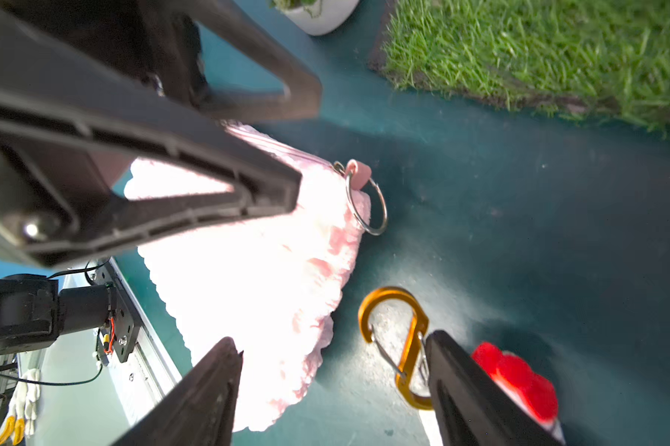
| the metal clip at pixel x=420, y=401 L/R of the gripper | Right. |
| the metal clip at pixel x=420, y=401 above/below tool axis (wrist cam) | Down 0.071 metres. |
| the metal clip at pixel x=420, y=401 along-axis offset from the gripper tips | 0.023 metres. |
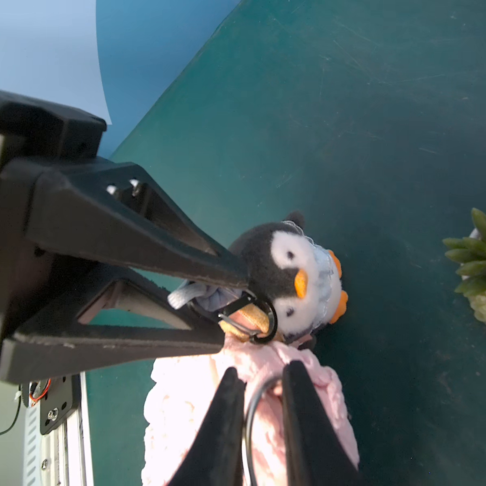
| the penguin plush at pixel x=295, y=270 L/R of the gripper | Right. |
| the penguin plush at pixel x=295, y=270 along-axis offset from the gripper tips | 0.065 metres. |
